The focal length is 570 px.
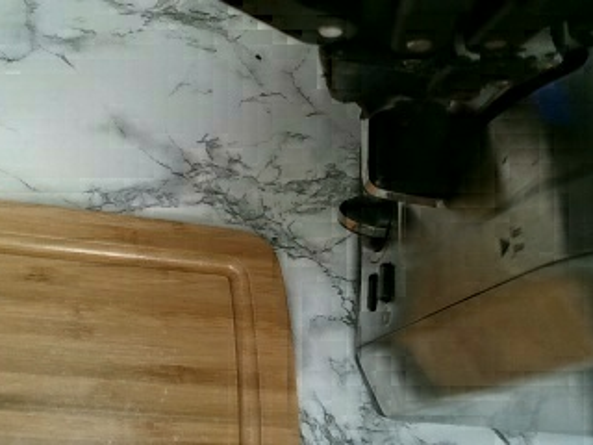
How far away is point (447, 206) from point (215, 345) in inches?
4.76

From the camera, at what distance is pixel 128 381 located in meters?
0.24

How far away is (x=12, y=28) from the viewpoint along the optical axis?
12.07 inches

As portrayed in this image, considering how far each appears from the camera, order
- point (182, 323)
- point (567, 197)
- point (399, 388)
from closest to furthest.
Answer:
point (567, 197) → point (399, 388) → point (182, 323)

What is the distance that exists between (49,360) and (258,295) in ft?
0.30

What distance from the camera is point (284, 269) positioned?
0.952ft

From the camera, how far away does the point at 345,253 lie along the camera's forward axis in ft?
0.99

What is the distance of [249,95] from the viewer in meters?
0.32

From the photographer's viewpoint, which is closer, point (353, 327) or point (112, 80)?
point (353, 327)

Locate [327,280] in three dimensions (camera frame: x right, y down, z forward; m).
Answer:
(0.016, 0.030, 0.293)

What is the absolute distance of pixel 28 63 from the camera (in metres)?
0.30

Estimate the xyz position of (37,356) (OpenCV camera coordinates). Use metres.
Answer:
(-0.105, 0.055, 0.233)

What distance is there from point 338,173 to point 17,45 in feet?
0.61

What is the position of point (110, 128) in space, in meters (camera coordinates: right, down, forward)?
(-0.097, -0.049, 0.297)

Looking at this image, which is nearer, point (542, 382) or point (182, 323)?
point (542, 382)

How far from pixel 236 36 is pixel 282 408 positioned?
0.696 ft

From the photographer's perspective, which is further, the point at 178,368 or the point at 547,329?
the point at 178,368

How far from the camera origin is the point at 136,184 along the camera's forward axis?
0.949 feet

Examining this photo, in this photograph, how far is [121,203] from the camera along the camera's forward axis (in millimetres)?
284

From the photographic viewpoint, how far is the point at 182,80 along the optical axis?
1.041ft

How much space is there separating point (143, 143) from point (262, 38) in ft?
0.33

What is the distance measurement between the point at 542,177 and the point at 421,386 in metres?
0.10

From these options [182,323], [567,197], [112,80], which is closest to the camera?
[567,197]
